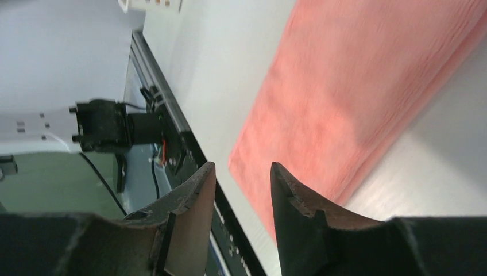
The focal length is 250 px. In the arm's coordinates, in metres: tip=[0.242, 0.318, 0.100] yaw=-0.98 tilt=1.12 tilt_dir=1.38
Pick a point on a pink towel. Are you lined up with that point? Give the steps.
Pink towel: at (371, 53)
Going straight down, the gripper lands at: (327, 147)
Error right in the image ~ 0.028 m
Error up in the image ~ 0.068 m
Image right, in the arm's axes = (cos(yaw), sin(yaw)) = (cos(-0.98), sin(-0.98)) = (0.557, -0.830)
Image up, in the arm's axes = (-sin(yaw), cos(yaw)) = (0.830, 0.557)
Move = error right * image right + error up * image up = 0.028 * (0.557, -0.830) + 0.068 * (0.830, 0.557) = (0.072, 0.015) m
Target = tip + move = (0.242, 0.318) + (0.072, 0.015) = (0.314, 0.333) m
Length of the move = sqrt(0.072**2 + 0.015**2) = 0.074 m
Lined up (within 0.02 m)? 0.074 >= 0.02, so no
